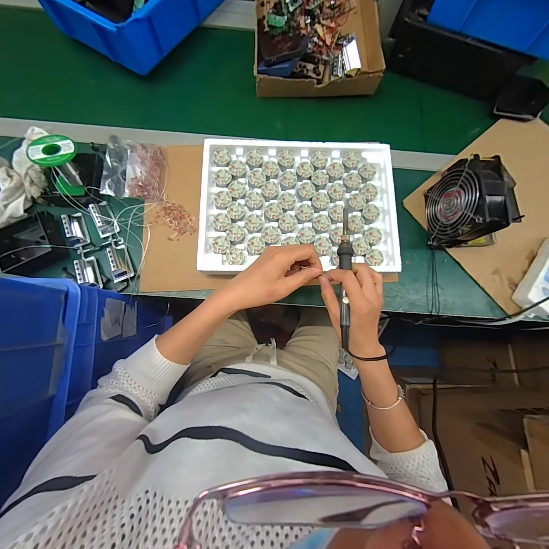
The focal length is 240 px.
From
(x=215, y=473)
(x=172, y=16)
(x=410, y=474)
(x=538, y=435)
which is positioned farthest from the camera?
(x=172, y=16)

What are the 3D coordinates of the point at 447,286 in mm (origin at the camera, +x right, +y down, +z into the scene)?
(332, 24, 451)

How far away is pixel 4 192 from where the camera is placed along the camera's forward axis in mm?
412

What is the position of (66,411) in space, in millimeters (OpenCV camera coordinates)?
(-260, 171, 293)

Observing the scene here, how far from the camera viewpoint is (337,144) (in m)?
0.438

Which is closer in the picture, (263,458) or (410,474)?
(263,458)

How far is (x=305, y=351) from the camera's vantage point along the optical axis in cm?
62.6

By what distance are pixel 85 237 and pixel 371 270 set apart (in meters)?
0.520

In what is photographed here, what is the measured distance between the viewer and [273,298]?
302mm

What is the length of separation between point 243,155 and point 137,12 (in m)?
0.315

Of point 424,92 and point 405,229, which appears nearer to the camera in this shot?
point 405,229

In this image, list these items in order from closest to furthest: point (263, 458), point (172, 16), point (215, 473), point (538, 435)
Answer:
point (215, 473) < point (263, 458) < point (538, 435) < point (172, 16)

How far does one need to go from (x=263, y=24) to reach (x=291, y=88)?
0.216m

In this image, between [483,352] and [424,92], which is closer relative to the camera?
[424,92]

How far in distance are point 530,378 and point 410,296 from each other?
0.698 metres

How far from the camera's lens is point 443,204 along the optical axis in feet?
1.391

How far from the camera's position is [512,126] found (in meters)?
0.522

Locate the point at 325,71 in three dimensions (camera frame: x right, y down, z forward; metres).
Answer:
(0.114, -0.455, 0.527)

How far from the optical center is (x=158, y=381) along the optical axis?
0.317 metres

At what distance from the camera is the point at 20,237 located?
443 mm

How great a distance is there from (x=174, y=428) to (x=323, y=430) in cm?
16.1

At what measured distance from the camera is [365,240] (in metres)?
0.416

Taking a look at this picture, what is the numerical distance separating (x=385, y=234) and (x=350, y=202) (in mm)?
87
